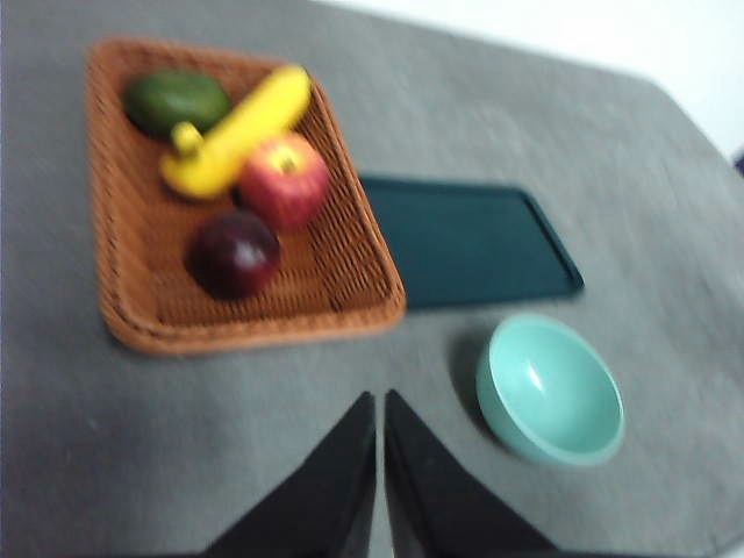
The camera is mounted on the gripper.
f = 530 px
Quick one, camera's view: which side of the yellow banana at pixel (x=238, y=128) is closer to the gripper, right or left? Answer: right
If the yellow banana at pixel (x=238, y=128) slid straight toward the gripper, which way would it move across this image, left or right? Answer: right
